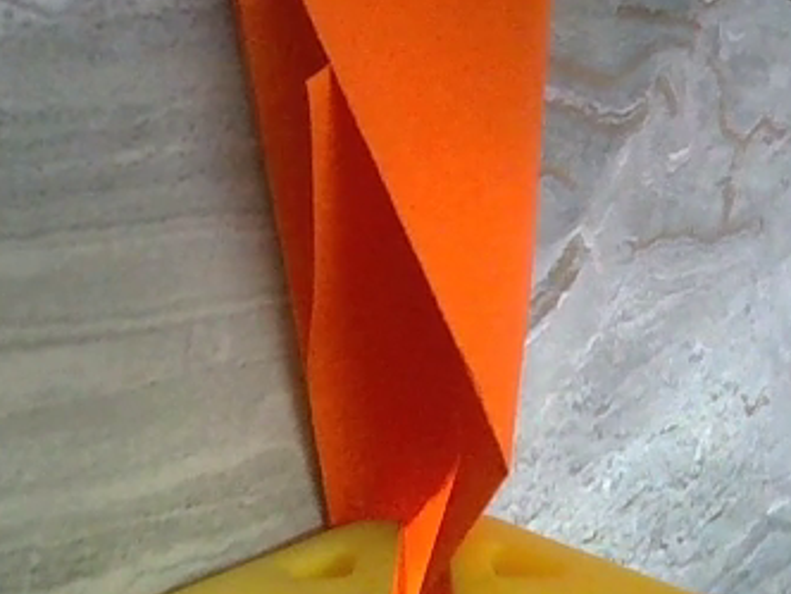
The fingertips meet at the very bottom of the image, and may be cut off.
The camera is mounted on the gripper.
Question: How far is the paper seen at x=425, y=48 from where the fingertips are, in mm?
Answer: 51 mm

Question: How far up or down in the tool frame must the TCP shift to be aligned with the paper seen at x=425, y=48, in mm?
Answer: 50 mm up

